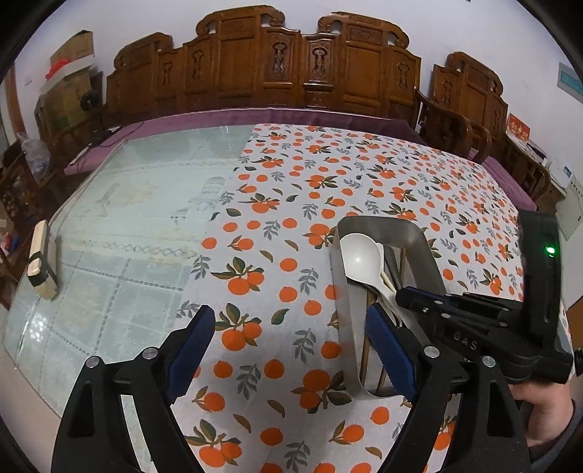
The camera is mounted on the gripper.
What's the z-distance of the spot at pixel (x=184, y=287) from the camera?
The camera is 10 inches from the spot at pixel (x=184, y=287).
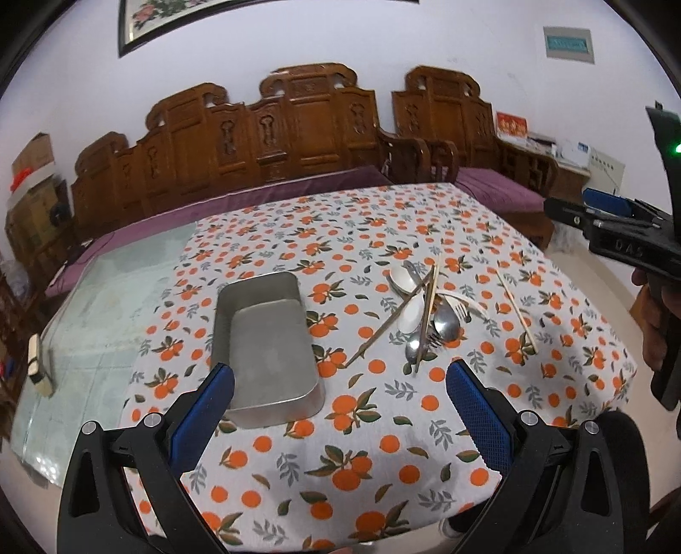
What's the z-distance of the spot at pixel (x=517, y=365) from the camera?
The camera is 11 inches from the spot at pixel (x=517, y=365).
